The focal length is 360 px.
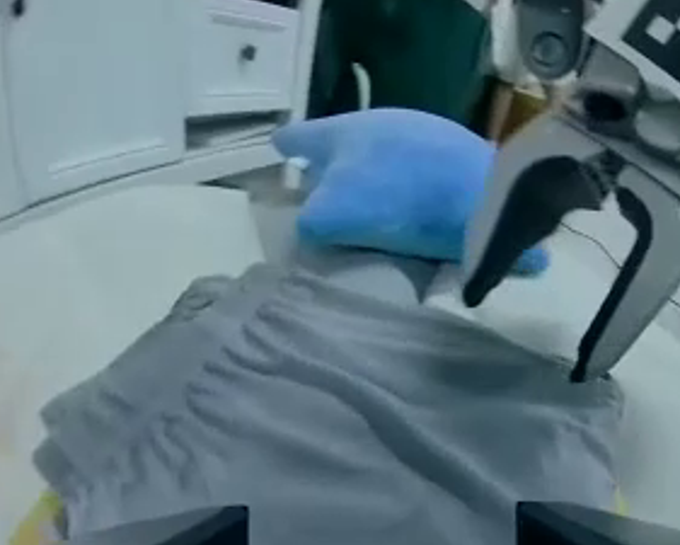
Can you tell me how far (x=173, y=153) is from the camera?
0.654 meters

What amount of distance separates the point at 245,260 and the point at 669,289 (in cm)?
38.1

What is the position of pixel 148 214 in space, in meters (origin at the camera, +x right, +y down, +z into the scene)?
(-0.247, -0.079, 0.461)

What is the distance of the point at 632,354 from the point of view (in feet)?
0.859

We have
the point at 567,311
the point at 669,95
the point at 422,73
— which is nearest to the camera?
the point at 669,95

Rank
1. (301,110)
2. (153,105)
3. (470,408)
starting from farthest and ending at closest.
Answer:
(301,110) > (153,105) > (470,408)

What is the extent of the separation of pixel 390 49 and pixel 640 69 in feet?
4.018

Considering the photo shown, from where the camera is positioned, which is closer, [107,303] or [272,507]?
[272,507]

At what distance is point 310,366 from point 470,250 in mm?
106

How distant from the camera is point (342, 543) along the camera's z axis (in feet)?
0.391

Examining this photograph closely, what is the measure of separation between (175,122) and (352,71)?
79.2cm

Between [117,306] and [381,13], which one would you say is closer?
[117,306]

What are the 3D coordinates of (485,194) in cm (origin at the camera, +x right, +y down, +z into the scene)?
(7.7, -4.4, 18.8)

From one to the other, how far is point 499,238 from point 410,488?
5.28 inches

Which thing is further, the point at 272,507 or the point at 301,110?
the point at 301,110

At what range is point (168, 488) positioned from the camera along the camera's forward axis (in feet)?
0.453

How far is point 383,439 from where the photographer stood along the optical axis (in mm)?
153

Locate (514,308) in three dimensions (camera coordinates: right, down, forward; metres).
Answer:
(0.155, 0.030, 0.302)

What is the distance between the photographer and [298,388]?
176 mm

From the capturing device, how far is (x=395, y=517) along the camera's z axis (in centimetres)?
12.7

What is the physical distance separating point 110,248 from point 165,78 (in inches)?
13.82

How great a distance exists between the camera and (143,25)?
50.3 cm

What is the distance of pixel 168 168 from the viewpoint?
2.153ft
